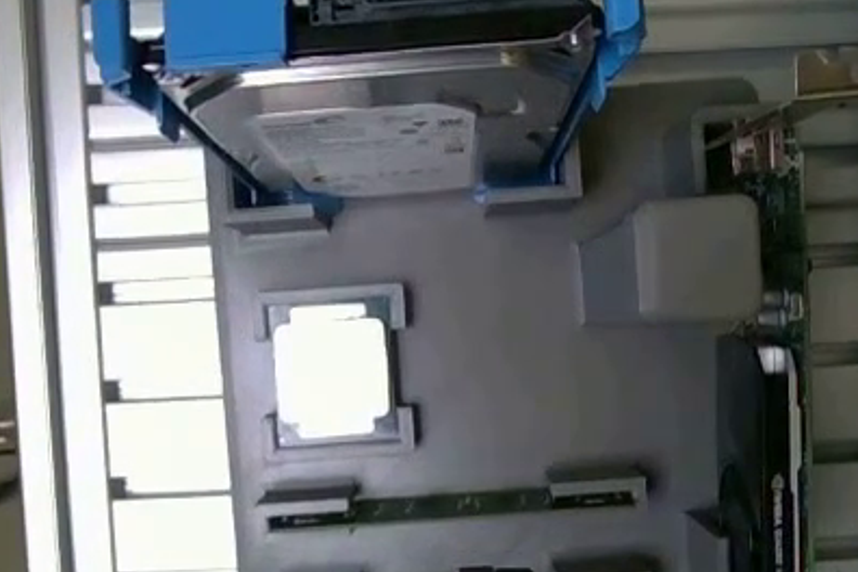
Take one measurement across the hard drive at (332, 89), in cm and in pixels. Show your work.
True span ≈ 11.3 cm
Opposite edges: (136, 101), (618, 72)
Span in the image = √((618 - 136)² + (101 - 72)²) = 483 px
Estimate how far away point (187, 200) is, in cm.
34.3
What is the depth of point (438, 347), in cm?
33.4
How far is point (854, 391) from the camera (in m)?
0.342
